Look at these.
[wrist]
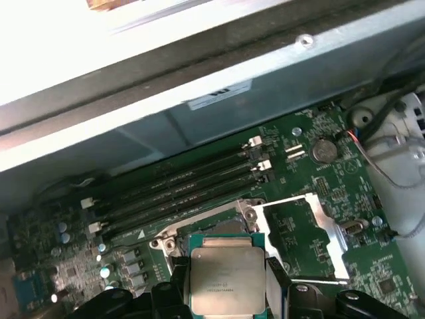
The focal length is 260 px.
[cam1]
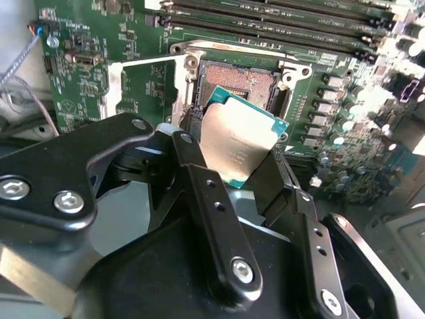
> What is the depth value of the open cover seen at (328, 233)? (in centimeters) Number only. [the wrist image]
16.7
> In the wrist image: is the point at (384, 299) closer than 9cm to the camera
no
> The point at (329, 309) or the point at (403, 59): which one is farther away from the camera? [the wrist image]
point at (403, 59)
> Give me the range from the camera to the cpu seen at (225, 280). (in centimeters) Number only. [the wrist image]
14.5
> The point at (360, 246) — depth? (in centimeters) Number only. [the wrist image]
21.8
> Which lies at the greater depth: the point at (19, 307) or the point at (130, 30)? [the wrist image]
point at (130, 30)
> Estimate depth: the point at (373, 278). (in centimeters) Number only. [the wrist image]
21.6
